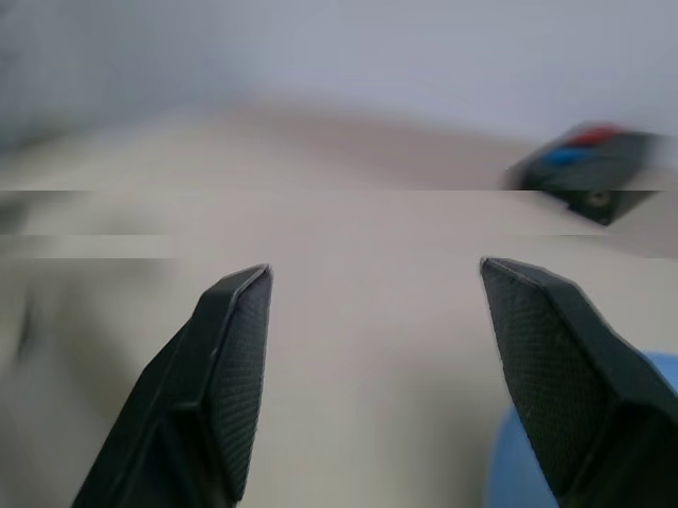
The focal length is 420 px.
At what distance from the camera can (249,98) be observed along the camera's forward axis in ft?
2.751

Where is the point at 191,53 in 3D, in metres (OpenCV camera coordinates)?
(-0.300, -0.423, 0.882)

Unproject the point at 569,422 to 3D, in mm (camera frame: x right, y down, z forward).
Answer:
(37, 27, 65)

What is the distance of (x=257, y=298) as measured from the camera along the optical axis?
86 millimetres

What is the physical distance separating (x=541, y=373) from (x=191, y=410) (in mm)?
58

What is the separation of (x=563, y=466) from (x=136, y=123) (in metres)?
0.918

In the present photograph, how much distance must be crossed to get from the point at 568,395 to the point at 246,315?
55 mm

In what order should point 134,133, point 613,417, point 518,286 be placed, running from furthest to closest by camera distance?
point 134,133, point 518,286, point 613,417

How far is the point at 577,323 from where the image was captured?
0.066 m

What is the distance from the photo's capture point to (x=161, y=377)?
6.2 cm

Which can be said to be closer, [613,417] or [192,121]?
[613,417]

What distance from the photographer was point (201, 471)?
63 millimetres

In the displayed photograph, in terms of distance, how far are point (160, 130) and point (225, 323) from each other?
833 mm

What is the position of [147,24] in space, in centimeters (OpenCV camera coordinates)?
(-37.8, -46.7, 85.0)

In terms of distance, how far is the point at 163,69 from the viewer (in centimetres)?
88.1

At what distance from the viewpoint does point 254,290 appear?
83 mm

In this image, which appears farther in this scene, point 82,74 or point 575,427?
point 82,74

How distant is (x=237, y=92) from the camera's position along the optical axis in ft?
3.150

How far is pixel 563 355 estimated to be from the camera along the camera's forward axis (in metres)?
0.067

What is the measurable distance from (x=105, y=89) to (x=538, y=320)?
100.8cm

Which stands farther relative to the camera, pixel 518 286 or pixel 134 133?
pixel 134 133

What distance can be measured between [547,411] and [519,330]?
16 millimetres

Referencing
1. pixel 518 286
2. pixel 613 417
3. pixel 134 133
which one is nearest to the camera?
pixel 613 417
